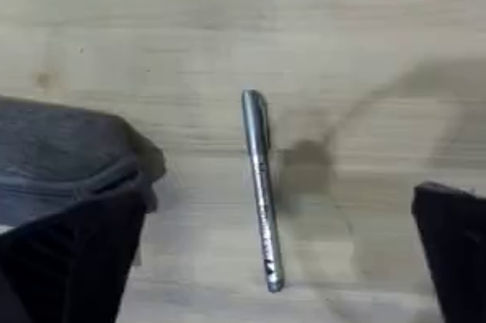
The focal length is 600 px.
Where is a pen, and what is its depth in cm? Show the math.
Position in the image: (255, 105)
Opposite edges: (252, 89), (274, 290)
Size in pixels = sqrt((274 - 252)**2 + (290 - 89)**2) = 202 px
Physical size ~ 14.1 cm
Distance = focal length * physical size / size in pixels = 600 * 14.1 / 202 = 41.9 cm
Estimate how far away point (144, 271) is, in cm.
44.1
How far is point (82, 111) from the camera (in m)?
0.428
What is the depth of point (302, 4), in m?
0.411
